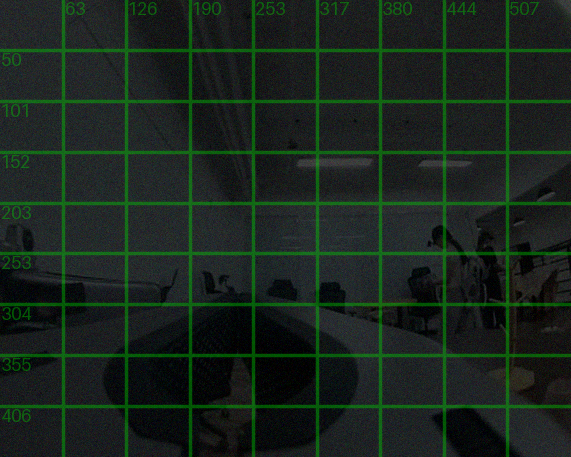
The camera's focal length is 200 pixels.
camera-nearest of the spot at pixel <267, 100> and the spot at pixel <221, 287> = the spot at pixel <267, 100>
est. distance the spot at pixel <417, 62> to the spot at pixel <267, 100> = 2.31 m
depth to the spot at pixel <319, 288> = 3.78 m
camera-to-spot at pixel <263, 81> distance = 2.48 m
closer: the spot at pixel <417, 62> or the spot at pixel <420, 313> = the spot at pixel <417, 62>
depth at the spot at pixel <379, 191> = 4.32 m
